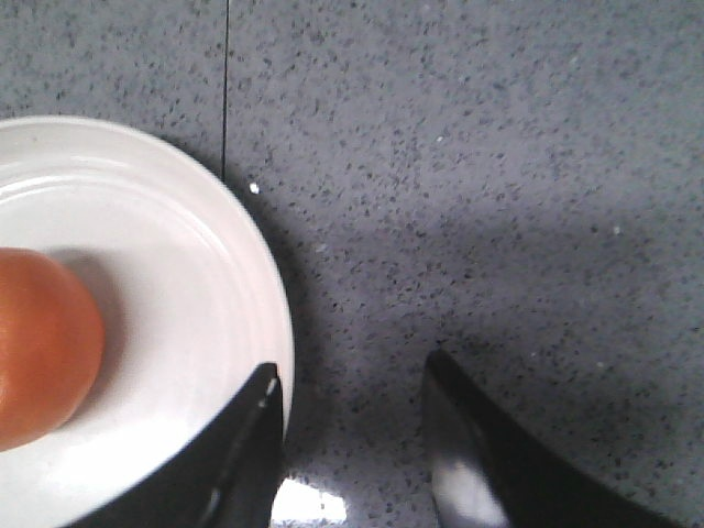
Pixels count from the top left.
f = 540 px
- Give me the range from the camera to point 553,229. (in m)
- It's 0.228 m away.
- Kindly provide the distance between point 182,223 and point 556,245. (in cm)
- It's about 15.6 cm.
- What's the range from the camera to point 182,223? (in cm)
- I'd say 22.8 cm.
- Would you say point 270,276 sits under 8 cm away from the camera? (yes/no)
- No
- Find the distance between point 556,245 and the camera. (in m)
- 0.226 m or so.
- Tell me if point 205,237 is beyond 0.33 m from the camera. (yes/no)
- No
